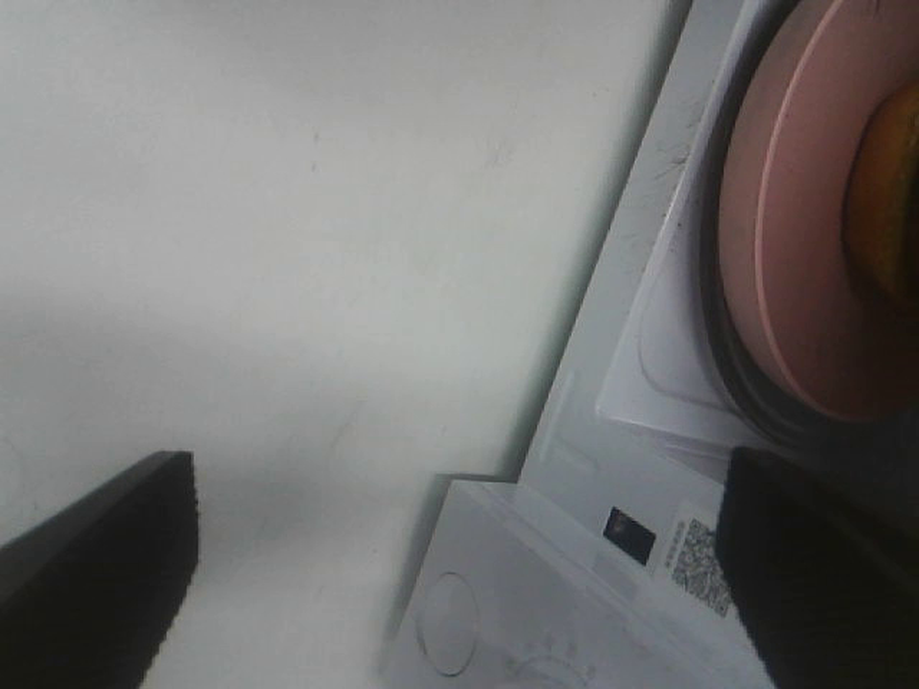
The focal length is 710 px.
If the end effector should aim straight at the QR sticker at pixel (x=700, y=557), what in-plane move is needed (cm)?
right 6.8 and down 6.2
Is the target, the burger at pixel (x=888, y=171), left or right of where the fingers are?
right
Should you shift left or right to be lined up with the plate at pixel (x=806, y=244)?
right
After going 4 cm forward, am I still short of the QR sticker at pixel (x=700, y=557)?
Yep
wrist cam says up or down from the tool axis for the burger at pixel (x=888, y=171)?
up
